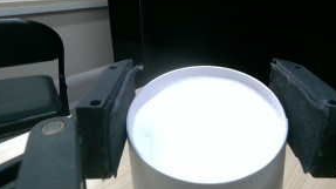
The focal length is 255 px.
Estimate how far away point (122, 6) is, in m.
1.419
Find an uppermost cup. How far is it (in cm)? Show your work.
Pixel: (207, 129)
Edge pixels: (128, 134), (286, 134)
Size in the image = 286 - 128 = 158 px
Actual size ≈ 5.0 cm
Distance from the camera = focal length × actual size / size in the image = 255 × 5.0 / 158 = 8.1 cm
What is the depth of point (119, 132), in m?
0.083
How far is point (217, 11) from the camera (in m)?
1.251
